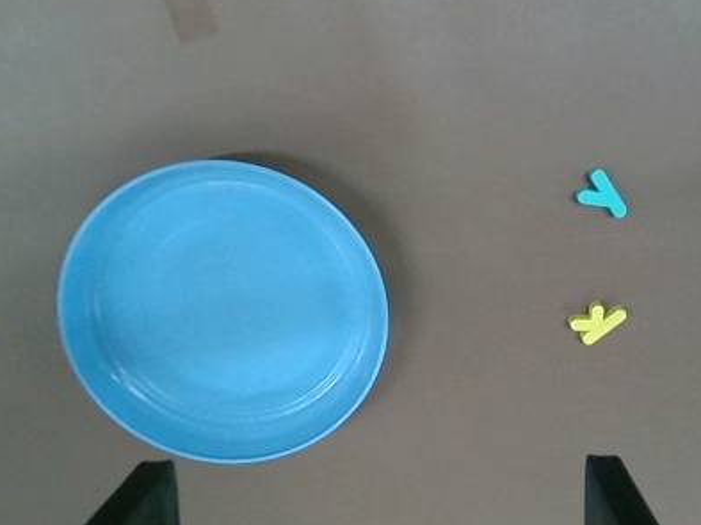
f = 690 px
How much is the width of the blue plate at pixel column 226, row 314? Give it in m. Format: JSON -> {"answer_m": 0.197}
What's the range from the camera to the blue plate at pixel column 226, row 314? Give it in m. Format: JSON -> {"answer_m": 0.437}
